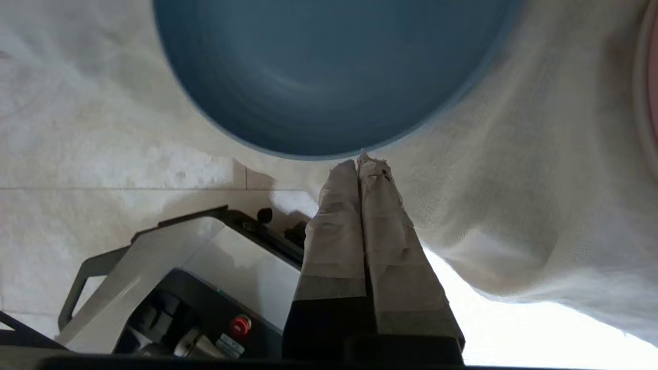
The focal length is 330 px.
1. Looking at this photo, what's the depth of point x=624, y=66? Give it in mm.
134 mm
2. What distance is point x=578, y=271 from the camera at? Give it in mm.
150 mm
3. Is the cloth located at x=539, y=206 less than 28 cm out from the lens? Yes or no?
yes
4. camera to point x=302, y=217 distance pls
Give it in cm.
73 cm
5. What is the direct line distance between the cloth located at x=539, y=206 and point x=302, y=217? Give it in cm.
60 cm
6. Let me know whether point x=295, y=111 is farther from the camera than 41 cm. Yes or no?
no
